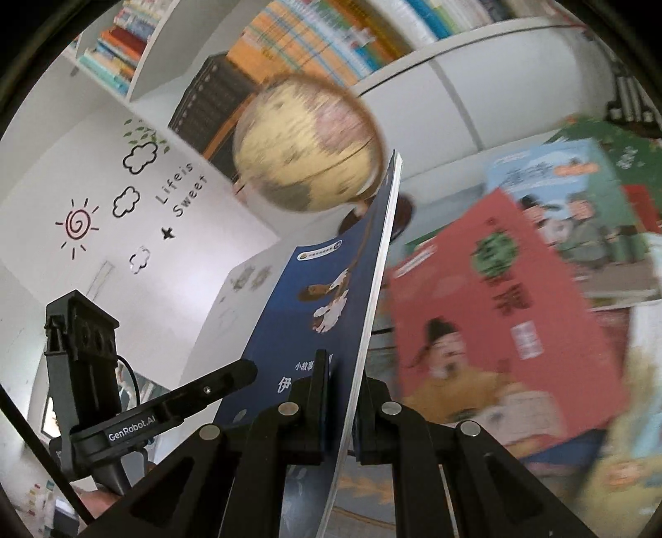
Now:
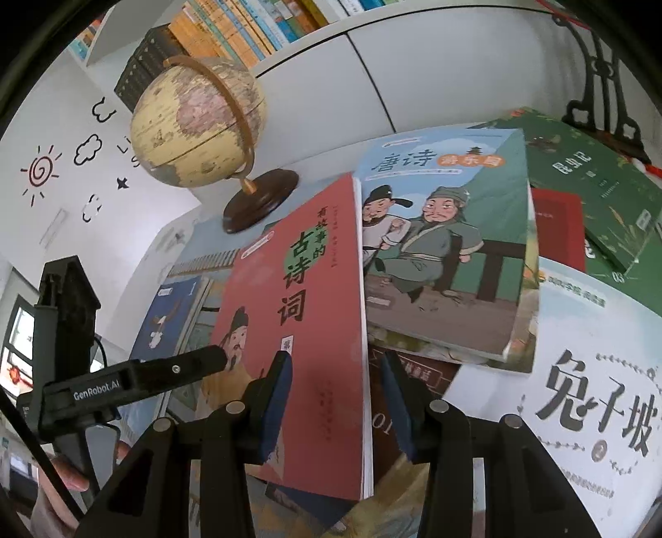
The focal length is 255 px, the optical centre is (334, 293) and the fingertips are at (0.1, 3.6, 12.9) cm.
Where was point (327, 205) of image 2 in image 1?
[492, 215]
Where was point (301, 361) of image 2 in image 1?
[552, 338]
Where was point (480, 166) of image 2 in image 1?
[587, 173]
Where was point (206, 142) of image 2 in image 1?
[347, 159]
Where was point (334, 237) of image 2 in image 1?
[519, 239]
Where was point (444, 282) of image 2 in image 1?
[610, 257]
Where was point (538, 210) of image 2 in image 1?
[632, 201]
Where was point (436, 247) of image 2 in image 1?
[594, 236]
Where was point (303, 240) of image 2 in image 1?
[485, 246]
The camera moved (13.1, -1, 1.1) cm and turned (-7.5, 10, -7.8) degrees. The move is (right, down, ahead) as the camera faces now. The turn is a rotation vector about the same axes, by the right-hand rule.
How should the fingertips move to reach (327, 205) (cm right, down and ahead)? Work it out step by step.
Same point in image 1: (492, 215)
Lens distortion: too large to triangulate
Depth by eye: about 20.1 cm
Right of the camera: about -0.6 cm
Down from the camera: about -7.3 cm
Offset = (right, down, depth) - fingertips = (-0.6, -7.3, 20.1) - (0.1, 3.6, 12.9) = (-0.7, -10.9, 7.2) cm
Between the fingers? no
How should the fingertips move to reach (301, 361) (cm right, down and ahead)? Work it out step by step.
Same point in image 1: (552, 338)
Lens distortion: too large to triangulate
Depth by eye: about 13.9 cm
Right of the camera = (x - centre x) * depth / focal length = (301 - 334) * 13.9 / 255 = -1.8 cm
Down from the camera = (y - centre y) * depth / focal length = (361 - 293) * 13.9 / 255 = 3.7 cm
Offset = (right, down, depth) - fingertips = (-1.8, 3.7, 13.9) - (0.1, 3.6, 12.9) = (-1.9, 0.1, 1.0) cm
Between the fingers? maybe
